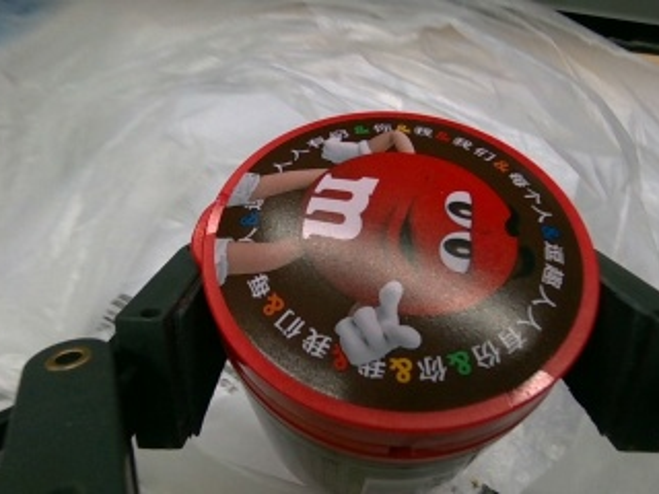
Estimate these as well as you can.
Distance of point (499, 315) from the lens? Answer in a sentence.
The estimated depth of point (499, 315) from the camera is 2.7 in.
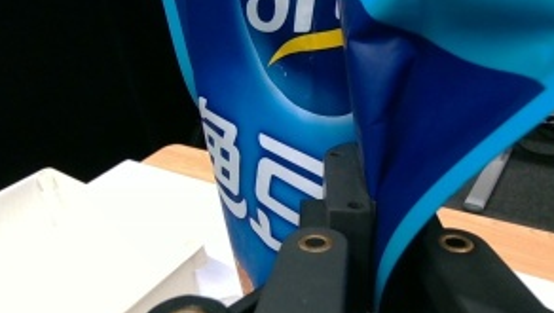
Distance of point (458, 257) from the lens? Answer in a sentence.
The estimated depth of point (458, 257) from the camera is 2.6 in.
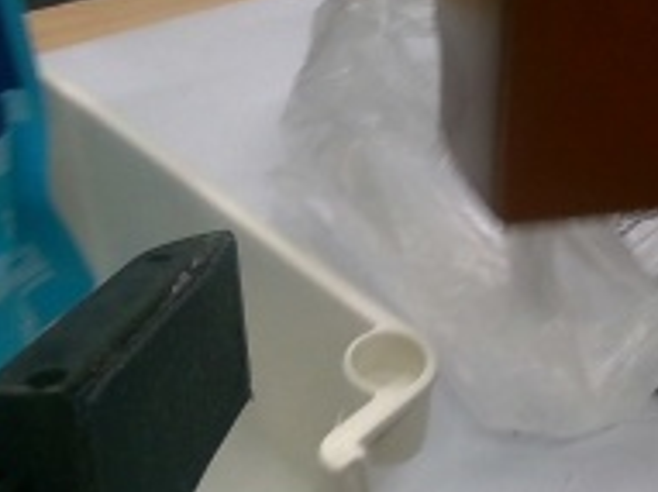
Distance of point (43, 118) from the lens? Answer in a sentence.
The estimated depth of point (43, 118) from the camera is 9.0 in.
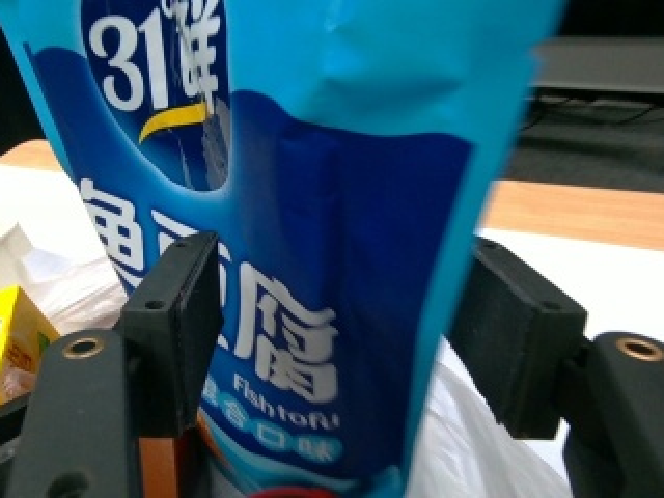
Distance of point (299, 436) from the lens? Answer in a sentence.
The estimated depth of point (299, 436) from the camera is 5.6 in.
